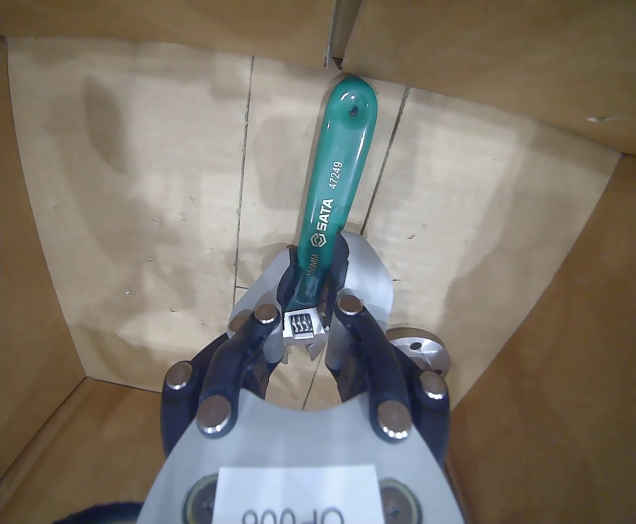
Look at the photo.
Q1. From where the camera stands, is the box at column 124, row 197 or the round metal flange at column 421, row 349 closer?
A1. The box

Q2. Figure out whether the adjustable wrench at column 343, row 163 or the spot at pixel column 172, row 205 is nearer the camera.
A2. The adjustable wrench at column 343, row 163

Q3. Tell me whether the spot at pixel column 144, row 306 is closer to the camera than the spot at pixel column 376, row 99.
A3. No

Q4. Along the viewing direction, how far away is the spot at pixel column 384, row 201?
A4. About 12.8 centimetres

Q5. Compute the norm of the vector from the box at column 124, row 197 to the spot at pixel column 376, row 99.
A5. About 13.8 centimetres

